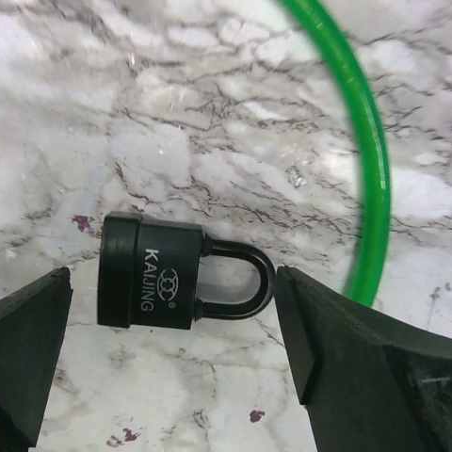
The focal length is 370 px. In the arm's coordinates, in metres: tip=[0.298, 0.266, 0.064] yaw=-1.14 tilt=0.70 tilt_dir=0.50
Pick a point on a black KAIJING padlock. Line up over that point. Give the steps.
Black KAIJING padlock: pixel (150, 256)
Where the gripper would land: (180, 260)
Gap right in the image ≈ -0.014 m
Gap up in the image ≈ 0.002 m
Image right, in the arm's axes = (cos(yaw), sin(yaw)) = (cos(-1.14), sin(-1.14)) = (0.418, -0.909)
Image up, in the arm's axes = (-sin(yaw), cos(yaw)) = (0.909, 0.418)
Move = gap right * image right + gap up * image up = -0.014 * (0.418, -0.909) + 0.002 * (0.909, 0.418) = (-0.004, 0.014) m
Target = tip + move = (0.298, 0.266) + (-0.004, 0.014) = (0.294, 0.280) m
Distance to move = sqrt((-0.004)^2 + 0.014^2) = 0.015 m
Lined up already (within 0.02 m)? 0.015 < 0.02, so yes
